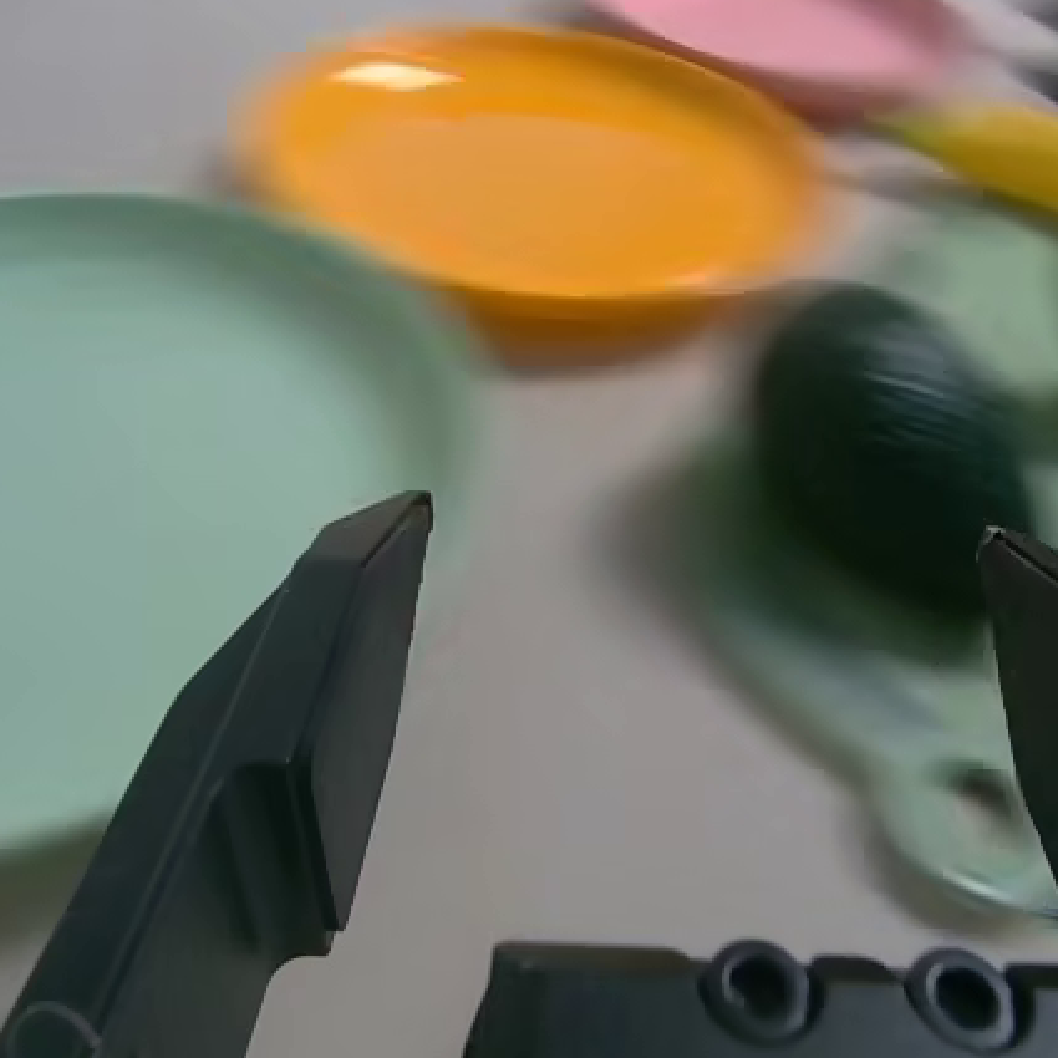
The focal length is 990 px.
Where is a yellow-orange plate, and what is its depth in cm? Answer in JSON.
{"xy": [556, 173], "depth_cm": 36.0}
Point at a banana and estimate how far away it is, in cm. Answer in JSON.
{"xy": [1049, 160], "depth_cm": 37.2}
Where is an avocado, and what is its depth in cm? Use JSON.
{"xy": [882, 434], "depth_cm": 20.7}
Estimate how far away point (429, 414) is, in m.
0.25
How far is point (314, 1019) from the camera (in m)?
0.17
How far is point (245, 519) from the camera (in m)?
0.24
